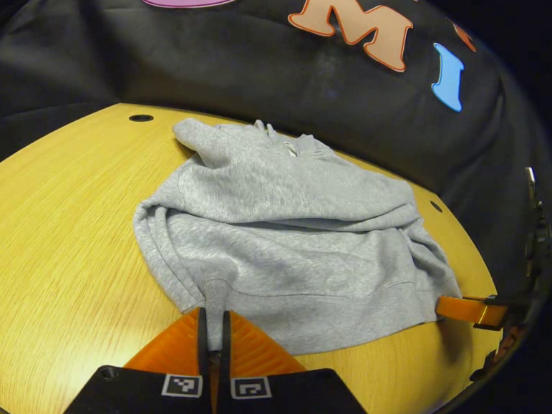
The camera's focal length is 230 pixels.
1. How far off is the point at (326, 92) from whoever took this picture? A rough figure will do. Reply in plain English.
The depth of the point at (326, 92) is 0.47 meters.
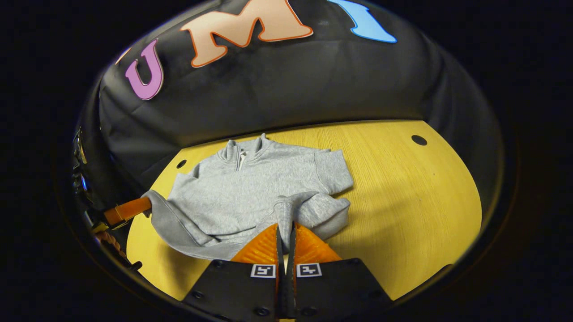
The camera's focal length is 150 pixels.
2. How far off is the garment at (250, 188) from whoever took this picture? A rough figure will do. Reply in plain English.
The depth of the garment at (250, 188) is 0.27 meters.
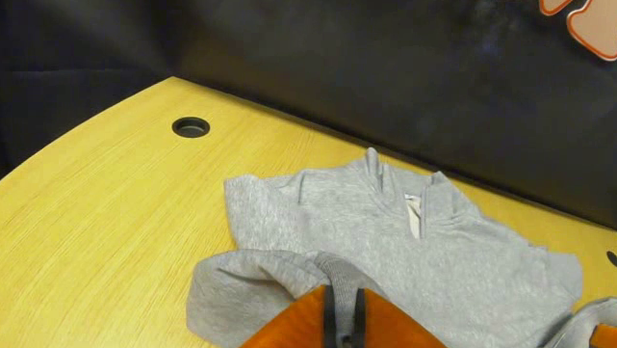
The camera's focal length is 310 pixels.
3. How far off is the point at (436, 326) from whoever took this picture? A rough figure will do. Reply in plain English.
The depth of the point at (436, 326) is 0.23 meters.
